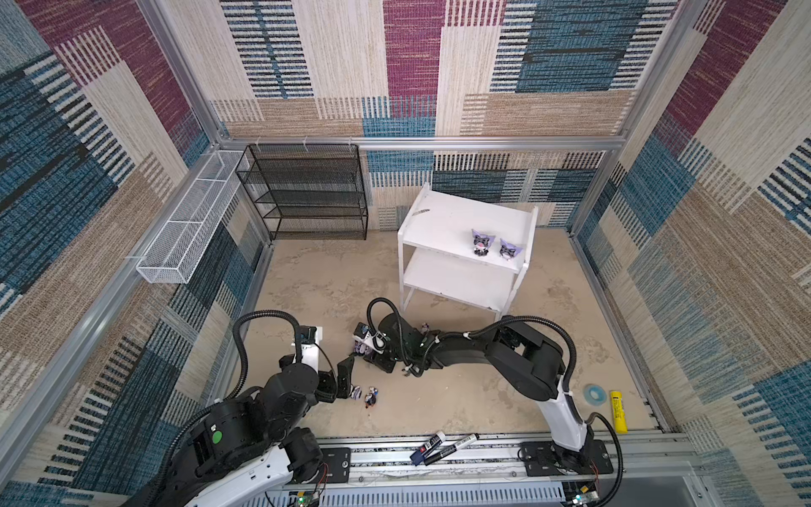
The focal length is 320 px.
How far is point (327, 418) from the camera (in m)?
0.822
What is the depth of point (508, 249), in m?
0.681
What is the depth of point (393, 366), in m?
0.847
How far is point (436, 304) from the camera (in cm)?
103.4
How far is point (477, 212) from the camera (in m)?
0.816
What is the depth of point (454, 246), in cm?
74.0
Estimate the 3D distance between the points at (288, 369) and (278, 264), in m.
0.735
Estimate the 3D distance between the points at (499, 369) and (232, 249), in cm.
91.2
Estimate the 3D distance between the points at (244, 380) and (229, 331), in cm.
56.8
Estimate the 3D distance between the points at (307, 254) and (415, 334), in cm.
60.5
